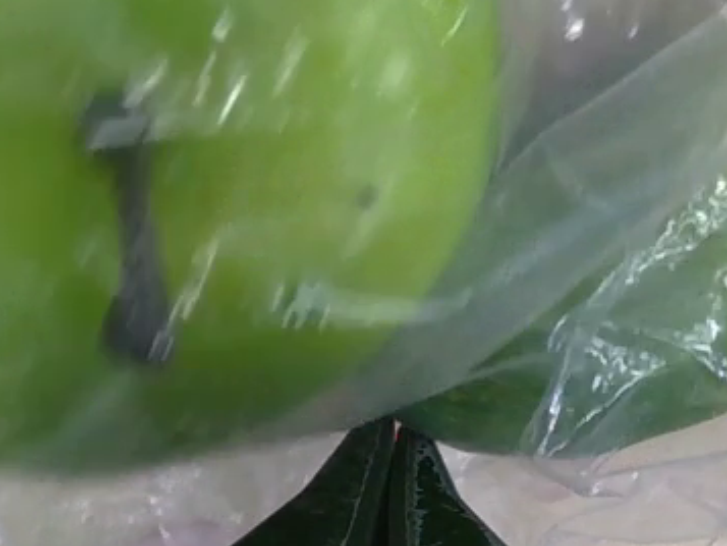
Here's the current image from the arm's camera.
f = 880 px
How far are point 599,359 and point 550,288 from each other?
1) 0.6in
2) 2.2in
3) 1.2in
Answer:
1
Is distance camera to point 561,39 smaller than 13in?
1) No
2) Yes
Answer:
2
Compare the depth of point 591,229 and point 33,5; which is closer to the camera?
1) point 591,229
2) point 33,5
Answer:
2
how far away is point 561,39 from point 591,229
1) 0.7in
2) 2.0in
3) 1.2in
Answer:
3
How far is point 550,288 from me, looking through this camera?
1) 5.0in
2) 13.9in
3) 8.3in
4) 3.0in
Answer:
1
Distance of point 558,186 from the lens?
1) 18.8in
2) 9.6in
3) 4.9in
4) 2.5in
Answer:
3
